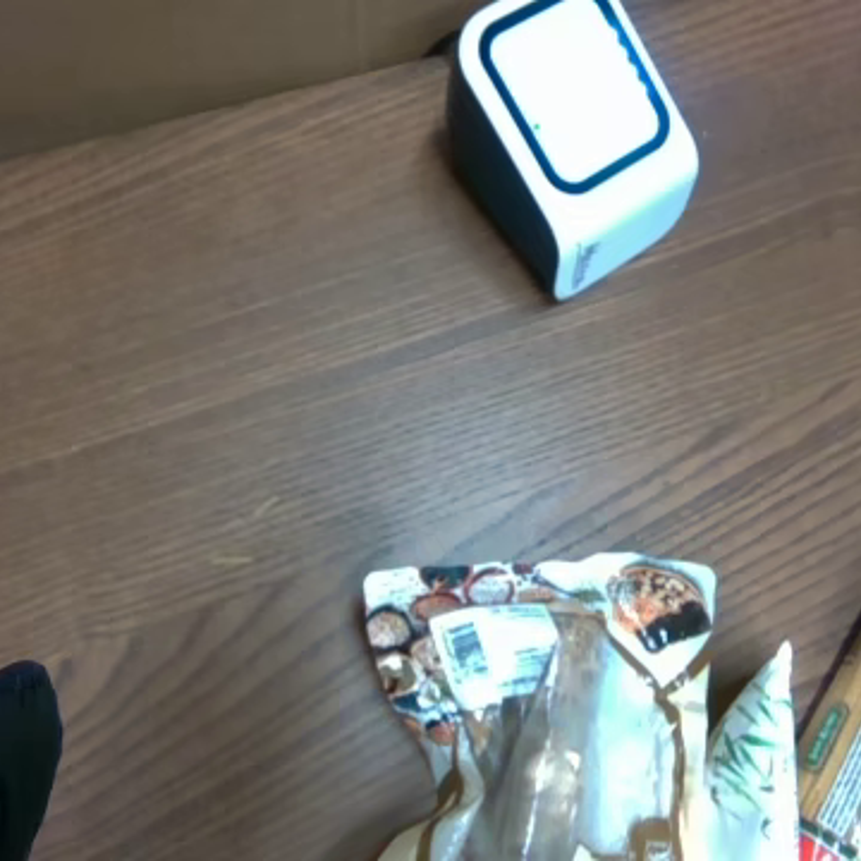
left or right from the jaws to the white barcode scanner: Right.
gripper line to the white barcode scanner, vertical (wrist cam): Up by 4.0 centimetres.
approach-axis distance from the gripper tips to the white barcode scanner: 30.3 centimetres.
